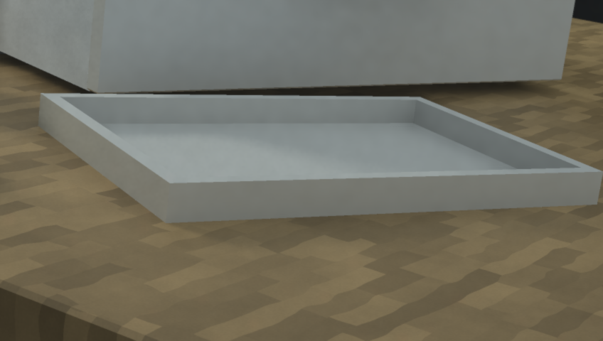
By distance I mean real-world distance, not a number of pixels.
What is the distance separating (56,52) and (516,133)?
0.926 ft

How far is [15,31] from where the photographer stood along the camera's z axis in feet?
2.660

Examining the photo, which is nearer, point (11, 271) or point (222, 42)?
point (11, 271)

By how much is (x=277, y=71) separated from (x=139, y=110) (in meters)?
0.130

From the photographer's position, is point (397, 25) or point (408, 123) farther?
point (397, 25)

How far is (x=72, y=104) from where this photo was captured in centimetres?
68.6

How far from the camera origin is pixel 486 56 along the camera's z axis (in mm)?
922

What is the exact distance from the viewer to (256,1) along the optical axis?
786mm

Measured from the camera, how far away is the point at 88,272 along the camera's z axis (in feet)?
1.586

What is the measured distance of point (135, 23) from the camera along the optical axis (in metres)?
0.739

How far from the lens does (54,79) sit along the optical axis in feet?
2.642

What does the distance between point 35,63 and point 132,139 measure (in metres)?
0.150

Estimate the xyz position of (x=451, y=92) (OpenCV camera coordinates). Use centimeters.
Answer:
(10.5, -5.4, 92.8)

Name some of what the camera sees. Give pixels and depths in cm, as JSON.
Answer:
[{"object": "tray", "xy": [305, 149], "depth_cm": 69.7}]

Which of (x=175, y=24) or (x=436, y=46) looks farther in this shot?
(x=436, y=46)

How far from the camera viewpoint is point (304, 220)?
0.581m

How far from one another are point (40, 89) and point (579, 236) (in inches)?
13.14

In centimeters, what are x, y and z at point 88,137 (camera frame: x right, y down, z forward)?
(-10.0, -1.6, 62.7)
